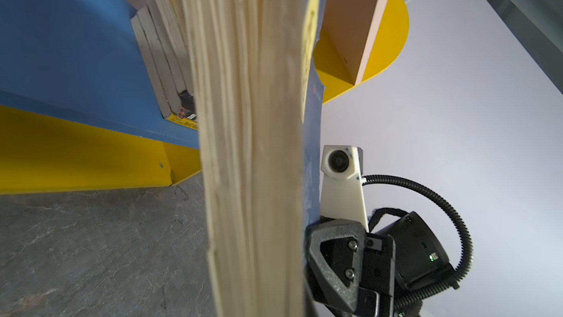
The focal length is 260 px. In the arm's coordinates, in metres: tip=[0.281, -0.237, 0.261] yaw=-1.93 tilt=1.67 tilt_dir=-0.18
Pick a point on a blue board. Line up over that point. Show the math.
Blue board: pixel (11, 29)
Spot straight below the gripper: below the picture
Error right in the picture ≈ -0.159 m
Error up in the picture ≈ 0.105 m
Picture right, in the arm's axes = (cos(yaw), sin(yaw)) = (cos(-1.93), sin(-1.93)) = (-0.352, -0.936)
Picture up, in the arm's axes = (-sin(yaw), cos(yaw)) = (0.936, -0.352)
Move = error right · picture right + error up · picture up = -0.159 · (-0.352, -0.936) + 0.105 · (0.936, -0.352) = (0.154, 0.112) m
Goal = tip + move = (0.281, -0.237) + (0.154, 0.112) = (0.435, -0.125) m
Length of the move = √(0.154² + 0.112²) = 0.190 m
Lined up before the move (within 0.02 m)? 0.190 ≥ 0.02, so no
